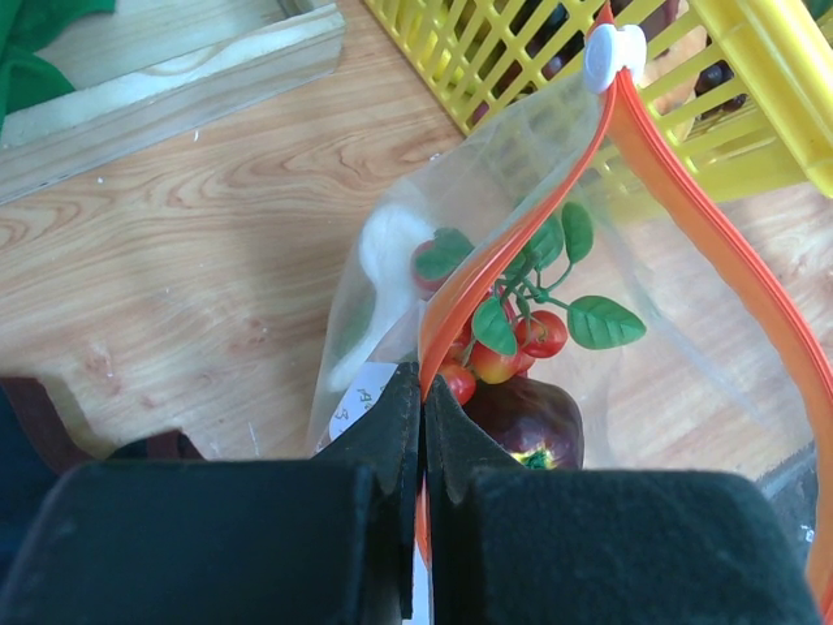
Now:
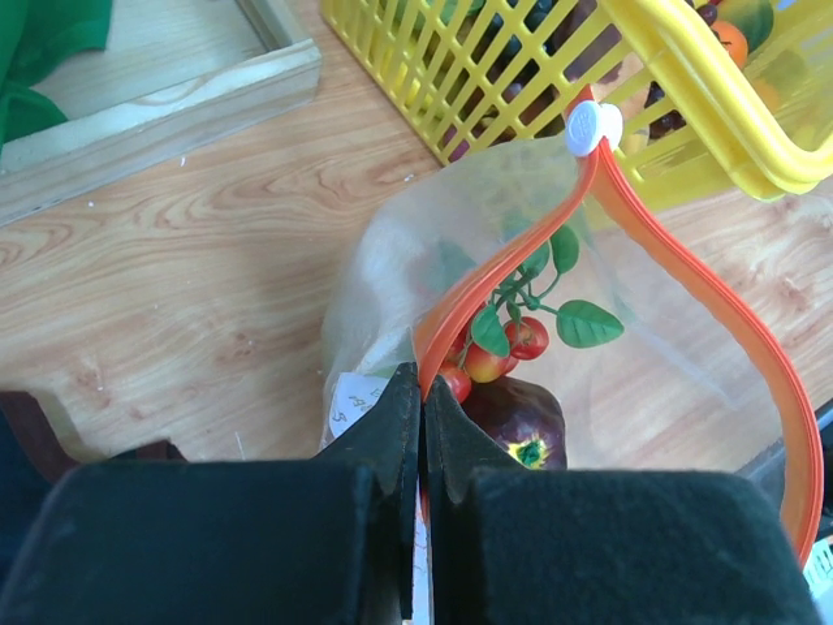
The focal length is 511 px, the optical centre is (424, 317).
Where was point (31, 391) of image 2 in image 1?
[39, 377]
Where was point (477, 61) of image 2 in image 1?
[516, 32]
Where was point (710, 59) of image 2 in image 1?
[799, 34]
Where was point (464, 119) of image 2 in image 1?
[497, 95]
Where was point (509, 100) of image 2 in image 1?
[550, 77]
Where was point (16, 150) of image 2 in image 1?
[18, 122]
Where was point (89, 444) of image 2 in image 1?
[98, 433]
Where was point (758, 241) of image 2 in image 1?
[802, 231]
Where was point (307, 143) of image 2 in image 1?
[328, 118]
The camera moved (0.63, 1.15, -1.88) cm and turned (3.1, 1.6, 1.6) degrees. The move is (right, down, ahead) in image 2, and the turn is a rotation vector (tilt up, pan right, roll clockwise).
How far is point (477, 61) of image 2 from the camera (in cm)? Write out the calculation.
Same point in image 1: (516, 32)
Lens distortion: small
With the camera's turn undone = (516, 32) rotated by (-3.1, -1.6, -1.6) degrees = (492, 66)
Disparity in x = 492 − 477 = 15 px
Pixels from centre = 492 − 424 = 68 px
Depth = (focal length × move right − pixels from centre × move ahead) / disparity = (511 × 0.63 − 68 × (-1.88)) / 15 = (321.93 − (-127.84)) / 15 = 449.77 / 15 = 30.0 cm
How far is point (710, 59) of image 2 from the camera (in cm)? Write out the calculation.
Same point in image 1: (799, 34)
Lens distortion: small
With the camera's turn undone = (799, 34) rotated by (-3.1, -1.6, -1.6) degrees = (760, 65)
Disparity in x = 760 − 710 = 50 px
Pixels from centre = 760 − 424 = 336 px
Depth = (focal length × move right − pixels from centre × move ahead) / disparity = (511 × 0.63 − 336 × (-1.88)) / 50 = (321.93 − (-631.68)) / 50 = 953.61 / 50 = 19.1 cm
